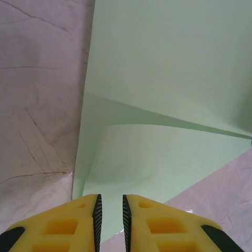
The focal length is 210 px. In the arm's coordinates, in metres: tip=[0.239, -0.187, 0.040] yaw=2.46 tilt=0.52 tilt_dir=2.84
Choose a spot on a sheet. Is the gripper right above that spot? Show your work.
Sheet: pixel (171, 78)
Going straight down, the gripper lands at: (90, 179)
Offset right in the picture: about 0.052 m
Offset up in the picture: about 0.054 m
Picture right, in the arm's axes = (cos(yaw), sin(yaw)) = (cos(2.46), sin(2.46)) = (-0.777, 0.630)
Picture up, in the arm's axes = (-sin(yaw), cos(yaw)) = (-0.630, -0.777)
Move = offset right * picture right + offset up * picture up = 0.052 * (-0.777, 0.630) + 0.054 * (-0.630, -0.777) = (-0.074, -0.009) m
Target = tip + move = (0.239, -0.187) + (-0.074, -0.009) = (0.165, -0.196) m
Length of the move = sqrt((-0.074)^2 + (-0.009)^2) = 0.075 m
Lined up (within 0.02 m)? 0.075 >= 0.02, so no
